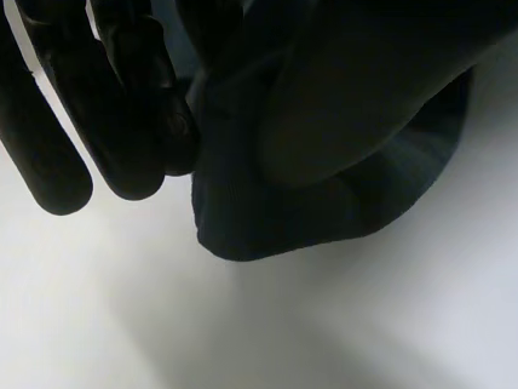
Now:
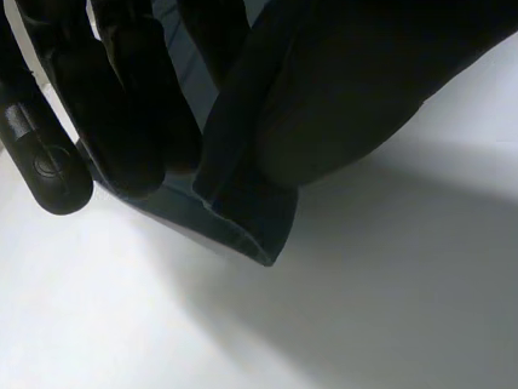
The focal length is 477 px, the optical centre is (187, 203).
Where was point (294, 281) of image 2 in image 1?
[230, 280]
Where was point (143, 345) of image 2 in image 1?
[110, 309]
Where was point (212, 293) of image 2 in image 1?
[170, 280]
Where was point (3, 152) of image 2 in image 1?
out of view
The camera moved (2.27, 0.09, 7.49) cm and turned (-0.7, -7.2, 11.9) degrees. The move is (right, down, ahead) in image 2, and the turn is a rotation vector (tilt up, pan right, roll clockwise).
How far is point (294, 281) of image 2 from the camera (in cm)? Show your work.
Match in image 1: (230, 280)
Lens distortion: small
With the camera's turn undone = (230, 280) rotated by (0.7, 7.2, -11.9) degrees = (306, 259)
Shift in y = 259 - 281 = -22 px
Pixels from centre = 259 - 203 = 56 px
Depth = (focal length * move down - pixels from centre * move ahead) / shift = (477 * 0.09 - 56 * 7.49) / (-22) = (42.93 - 419.44) / (-22) = -376.51 / (-22) = 17.1 cm
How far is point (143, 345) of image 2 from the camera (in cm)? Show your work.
Match in image 1: (110, 309)
Lens distortion: small
With the camera's turn undone = (110, 309) rotated by (0.7, 7.2, -11.9) degrees = (193, 309)
Shift in x = 193 - 143 = 50 px
Pixels from centre = 193 - 187 = 6 px
Depth = (focal length * move right - pixels from centre * move ahead) / shift = (477 * 2.27 - 6 * 7.49) / 50 = (1082.79 - 44.94) / 50 = 1037.85 / 50 = 20.8 cm
